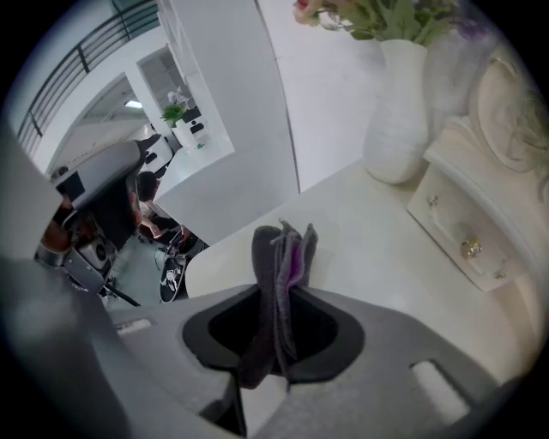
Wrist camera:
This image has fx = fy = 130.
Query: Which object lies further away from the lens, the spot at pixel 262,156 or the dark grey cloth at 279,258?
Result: the spot at pixel 262,156
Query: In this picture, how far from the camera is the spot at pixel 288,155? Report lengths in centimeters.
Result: 55.8 centimeters
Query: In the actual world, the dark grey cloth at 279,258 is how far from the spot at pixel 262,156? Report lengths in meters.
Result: 0.498 meters
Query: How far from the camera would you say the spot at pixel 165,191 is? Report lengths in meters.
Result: 0.395 meters
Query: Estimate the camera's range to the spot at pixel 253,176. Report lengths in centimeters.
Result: 53.8 centimeters
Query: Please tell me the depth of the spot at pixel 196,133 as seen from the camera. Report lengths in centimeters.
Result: 123.5 centimeters
